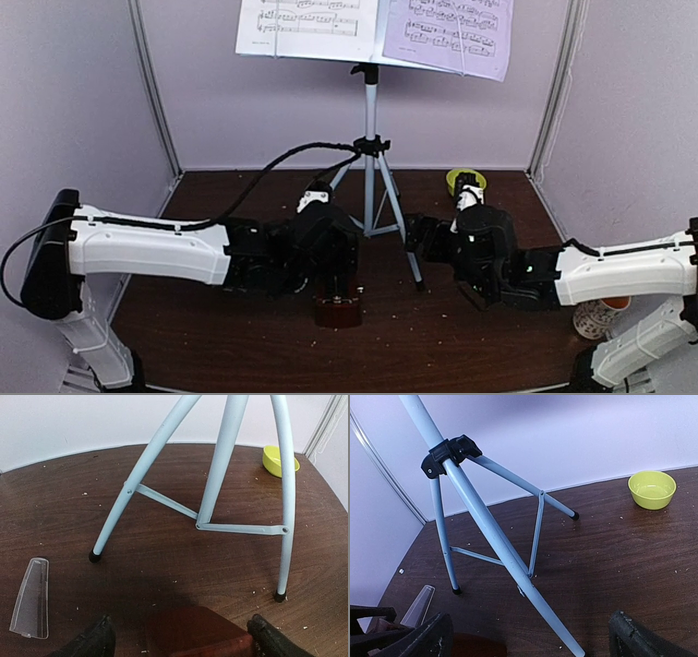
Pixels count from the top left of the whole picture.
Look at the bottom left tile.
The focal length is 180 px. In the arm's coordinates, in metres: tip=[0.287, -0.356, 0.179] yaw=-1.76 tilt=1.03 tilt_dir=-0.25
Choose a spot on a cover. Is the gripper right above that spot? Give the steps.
Cover: pixel (31, 600)
Spot straight below the gripper: (168, 636)
Error right in the image ≈ -0.235 m
Error up in the image ≈ 0.024 m
Image right, in the arm's axes = (cos(yaw), sin(yaw)) = (cos(-1.76), sin(-1.76)) = (-0.188, -0.982)
Image up, in the arm's axes = (-sin(yaw), cos(yaw)) = (0.982, -0.188)
Move = error right * image right + error up * image up = -0.235 * (-0.188, -0.982) + 0.024 * (0.982, -0.188) = (0.068, 0.226) m
New position = tip + move = (0.287, -0.356) + (0.068, 0.226) = (0.355, -0.130) m
Length of the move = sqrt(0.068^2 + 0.226^2) = 0.236 m
Lined up (within 0.02 m)? 0.236 >= 0.02, so no
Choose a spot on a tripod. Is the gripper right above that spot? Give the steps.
Tripod: pixel (220, 466)
Spot straight below the gripper: (168, 636)
Error right in the image ≈ 0.045 m
Error up in the image ≈ 0.159 m
Image right, in the arm's axes = (cos(yaw), sin(yaw)) = (cos(-1.76), sin(-1.76)) = (-0.188, -0.982)
Image up, in the arm's axes = (-sin(yaw), cos(yaw)) = (0.982, -0.188)
Move = error right * image right + error up * image up = 0.045 * (-0.188, -0.982) + 0.159 * (0.982, -0.188) = (0.148, -0.074) m
New position = tip + move = (0.287, -0.356) + (0.148, -0.074) = (0.435, -0.430) m
Length of the move = sqrt(0.148^2 + (-0.074)^2) = 0.165 m
Lined up (within 0.02 m)? 0.165 >= 0.02, so no
